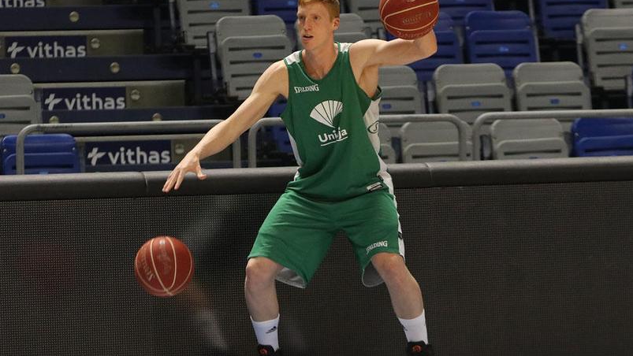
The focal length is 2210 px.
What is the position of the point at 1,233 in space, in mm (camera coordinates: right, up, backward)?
(-1559, -275, -10941)

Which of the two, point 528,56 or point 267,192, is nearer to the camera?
point 267,192

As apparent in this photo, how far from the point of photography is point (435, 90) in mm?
20293

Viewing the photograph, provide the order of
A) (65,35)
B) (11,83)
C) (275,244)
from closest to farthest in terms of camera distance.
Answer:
(275,244)
(11,83)
(65,35)

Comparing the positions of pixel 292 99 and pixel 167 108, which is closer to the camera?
pixel 292 99

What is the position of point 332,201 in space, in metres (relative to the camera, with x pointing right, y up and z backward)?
(0.08, -0.12, -10.91)

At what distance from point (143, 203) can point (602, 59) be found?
11689 millimetres

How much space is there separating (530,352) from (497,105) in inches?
321

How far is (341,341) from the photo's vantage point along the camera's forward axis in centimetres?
1179

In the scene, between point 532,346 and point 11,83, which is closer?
point 532,346

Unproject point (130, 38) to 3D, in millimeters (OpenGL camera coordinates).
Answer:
(-1869, 1406, -22173)

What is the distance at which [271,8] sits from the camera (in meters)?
22.3

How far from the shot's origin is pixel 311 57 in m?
11.0

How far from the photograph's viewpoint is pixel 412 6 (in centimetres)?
998

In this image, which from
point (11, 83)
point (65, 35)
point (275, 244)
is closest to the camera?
point (275, 244)

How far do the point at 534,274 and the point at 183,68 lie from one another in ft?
31.7

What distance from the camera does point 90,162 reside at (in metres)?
18.8

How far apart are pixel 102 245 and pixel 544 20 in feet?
42.5

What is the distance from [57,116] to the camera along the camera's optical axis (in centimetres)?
1974

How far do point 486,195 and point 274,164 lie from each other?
7.36m

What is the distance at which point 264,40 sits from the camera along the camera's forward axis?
19.9 metres

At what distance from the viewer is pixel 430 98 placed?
805 inches

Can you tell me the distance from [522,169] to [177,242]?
2257 mm
